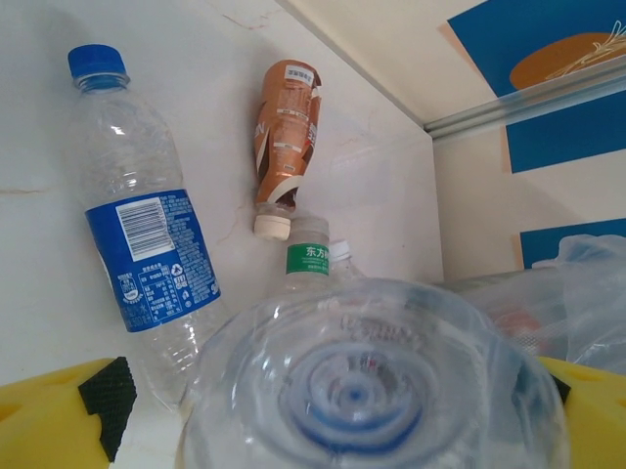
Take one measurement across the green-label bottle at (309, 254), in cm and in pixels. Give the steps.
Actual size ≈ 3.8 cm
Edges: (287, 254), (328, 254)
Size in the image = 328 - 287 = 41 px
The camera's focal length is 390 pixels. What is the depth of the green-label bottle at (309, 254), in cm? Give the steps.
Distance = focal length · actual size / size in the image = 390 · 3.8 / 41 = 36.1 cm
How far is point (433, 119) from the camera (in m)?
0.77
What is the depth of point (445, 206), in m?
0.75
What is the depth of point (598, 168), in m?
0.62
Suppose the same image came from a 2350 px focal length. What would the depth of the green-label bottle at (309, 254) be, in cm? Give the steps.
Distance = focal length · actual size / size in the image = 2350 · 3.8 / 41 = 217.8 cm
